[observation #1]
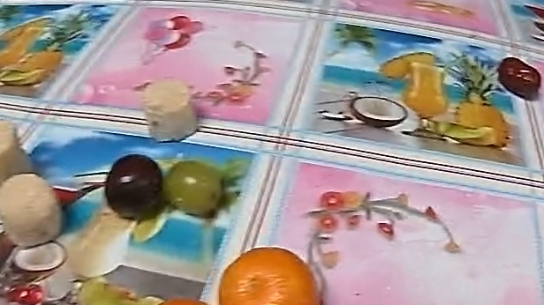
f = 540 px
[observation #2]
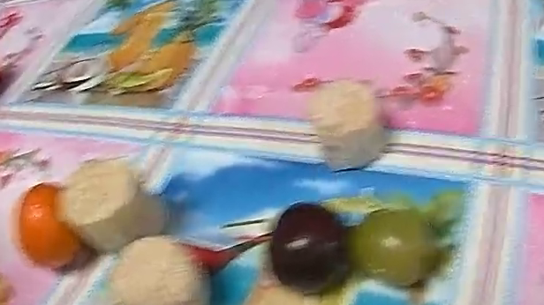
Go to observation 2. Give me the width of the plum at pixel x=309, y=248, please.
2.7 cm
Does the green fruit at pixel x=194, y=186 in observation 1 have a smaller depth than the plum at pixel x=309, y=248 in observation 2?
nope
